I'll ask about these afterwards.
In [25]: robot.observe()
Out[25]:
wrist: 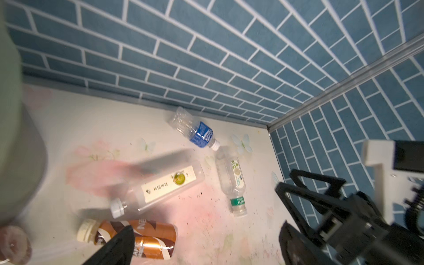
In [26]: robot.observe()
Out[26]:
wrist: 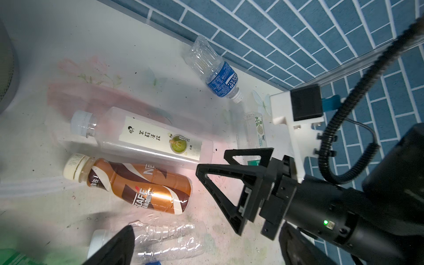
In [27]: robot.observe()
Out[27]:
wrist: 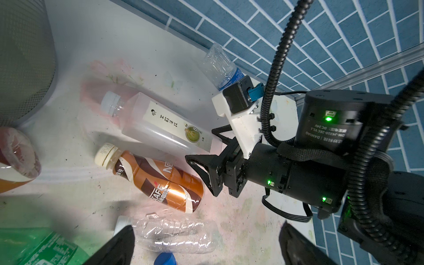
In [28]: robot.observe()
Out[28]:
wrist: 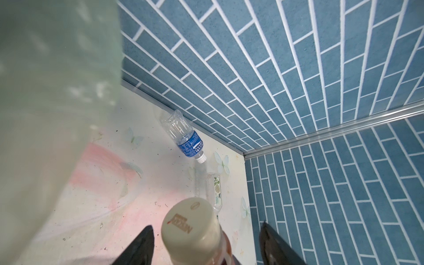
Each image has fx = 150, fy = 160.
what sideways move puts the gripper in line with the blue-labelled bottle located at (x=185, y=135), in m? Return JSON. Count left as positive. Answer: {"left_m": 0.052}
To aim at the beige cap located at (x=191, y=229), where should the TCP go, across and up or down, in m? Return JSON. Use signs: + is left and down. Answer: {"left_m": 0.008, "down_m": -0.005}
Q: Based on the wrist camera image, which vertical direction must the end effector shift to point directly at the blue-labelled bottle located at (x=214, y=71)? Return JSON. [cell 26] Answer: {"estimate": "up"}
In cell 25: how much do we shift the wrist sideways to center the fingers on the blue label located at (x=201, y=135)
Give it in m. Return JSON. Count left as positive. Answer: {"left_m": 0.009}
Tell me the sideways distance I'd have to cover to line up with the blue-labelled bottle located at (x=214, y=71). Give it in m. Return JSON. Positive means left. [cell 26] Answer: {"left_m": -0.023}
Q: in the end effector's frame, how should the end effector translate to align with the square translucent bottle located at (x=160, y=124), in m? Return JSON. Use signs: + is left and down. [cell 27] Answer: {"left_m": 0.067, "down_m": -0.013}
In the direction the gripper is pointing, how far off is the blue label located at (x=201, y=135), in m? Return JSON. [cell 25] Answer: {"estimate_m": 0.327}
